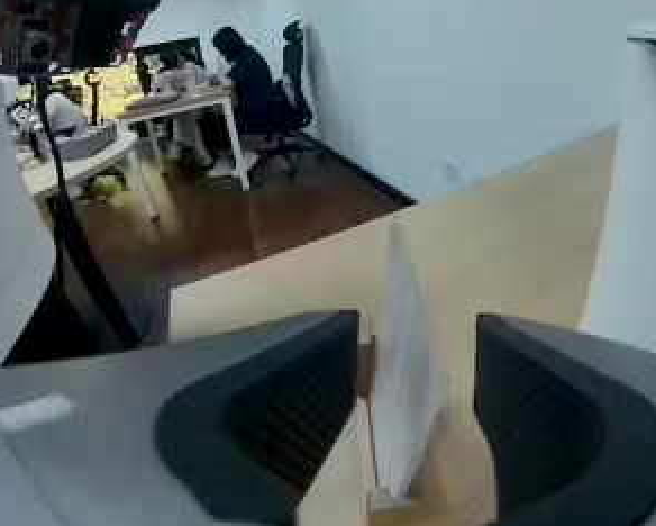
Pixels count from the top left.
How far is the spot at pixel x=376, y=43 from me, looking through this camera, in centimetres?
152 centimetres.
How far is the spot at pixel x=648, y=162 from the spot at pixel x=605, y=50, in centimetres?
84 centimetres.
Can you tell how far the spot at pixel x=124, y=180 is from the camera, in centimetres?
323 centimetres.
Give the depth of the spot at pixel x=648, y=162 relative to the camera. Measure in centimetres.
9 centimetres.
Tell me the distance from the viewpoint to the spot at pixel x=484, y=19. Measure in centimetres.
84 centimetres.
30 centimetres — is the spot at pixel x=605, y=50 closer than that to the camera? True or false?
False.
